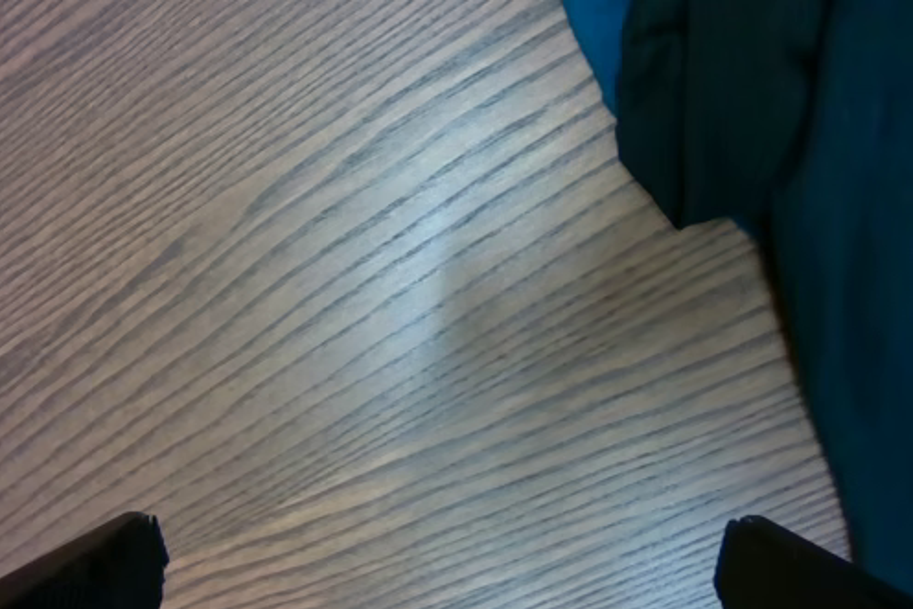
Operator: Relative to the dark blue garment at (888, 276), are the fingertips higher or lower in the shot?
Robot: The fingertips are lower in the shot.
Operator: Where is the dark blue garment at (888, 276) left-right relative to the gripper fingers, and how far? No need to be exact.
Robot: I'd say 145 mm to the right.
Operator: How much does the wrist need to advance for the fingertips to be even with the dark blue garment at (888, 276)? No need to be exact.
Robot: 111 mm in the pointing direction.
